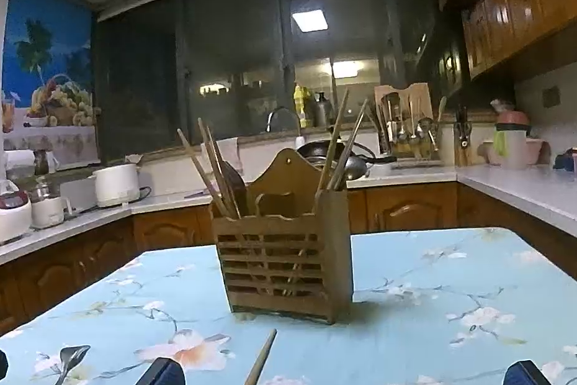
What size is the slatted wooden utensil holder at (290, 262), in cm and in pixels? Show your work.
Real size ~ 18.5 cm
Edge pixels: (275, 158), (287, 313)
Size in the image = sqrt((287 - 275)**2 + (313 - 158)**2) = 155 px
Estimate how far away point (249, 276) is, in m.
0.427
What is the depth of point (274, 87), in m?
2.058
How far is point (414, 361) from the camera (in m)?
0.308
